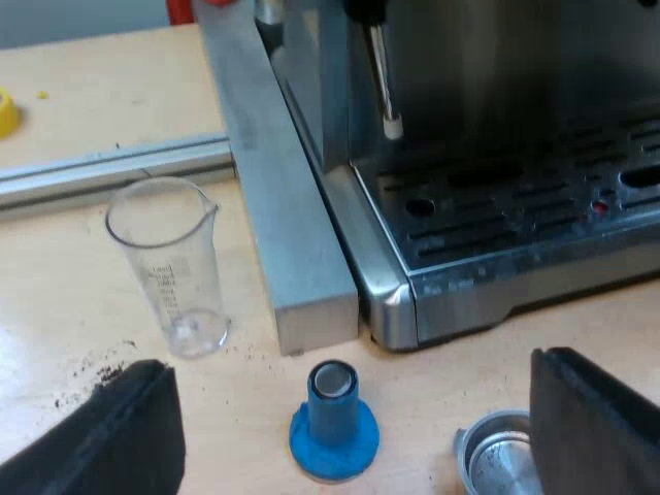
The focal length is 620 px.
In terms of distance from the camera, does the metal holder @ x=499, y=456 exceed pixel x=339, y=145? No
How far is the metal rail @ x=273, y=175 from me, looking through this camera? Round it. 44 cm
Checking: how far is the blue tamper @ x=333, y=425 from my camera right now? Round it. 32 cm
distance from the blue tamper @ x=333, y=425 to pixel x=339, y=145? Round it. 20 cm
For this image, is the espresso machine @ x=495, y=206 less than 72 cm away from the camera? Yes
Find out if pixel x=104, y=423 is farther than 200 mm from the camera No
